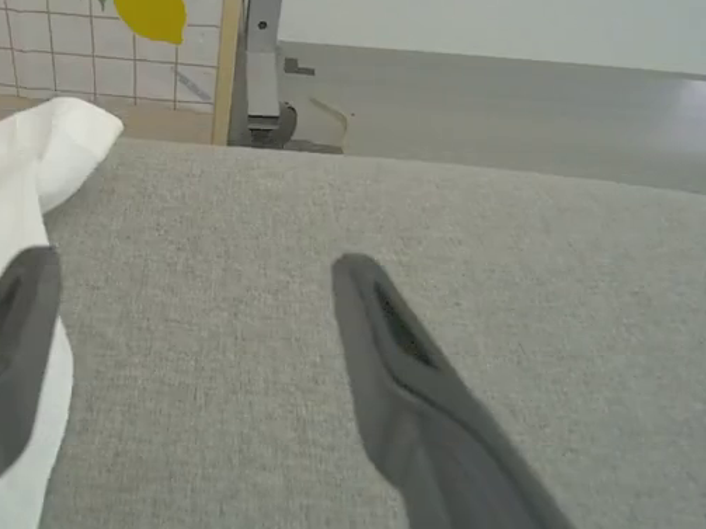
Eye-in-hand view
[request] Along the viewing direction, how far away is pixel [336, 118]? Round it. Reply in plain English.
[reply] The camera is separated from pixel [336, 118] by 38in.
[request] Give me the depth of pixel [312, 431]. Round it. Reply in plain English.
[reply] The image puts pixel [312, 431] at a depth of 8in.
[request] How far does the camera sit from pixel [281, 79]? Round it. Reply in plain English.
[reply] Measured from the camera, pixel [281, 79] is 39in away.
